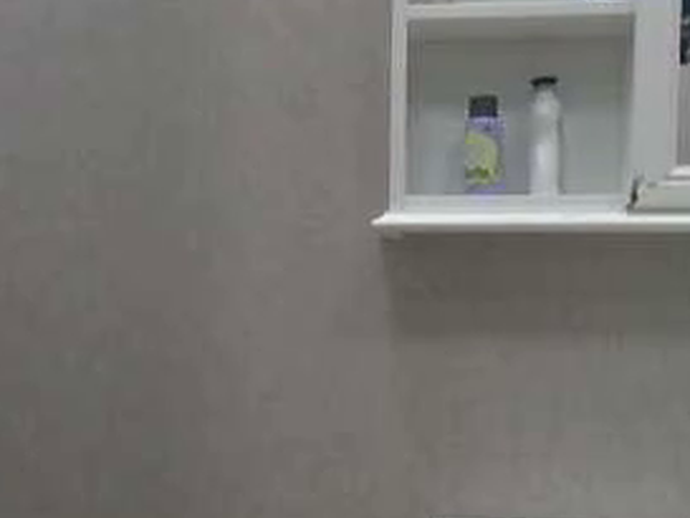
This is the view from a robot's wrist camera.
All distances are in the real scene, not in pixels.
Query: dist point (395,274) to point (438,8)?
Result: Estimated: 0.32 m.
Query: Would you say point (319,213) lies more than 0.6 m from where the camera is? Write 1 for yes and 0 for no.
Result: 1
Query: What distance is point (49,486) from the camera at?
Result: Approximately 1.33 m.
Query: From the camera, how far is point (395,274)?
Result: Close to 1.29 m.
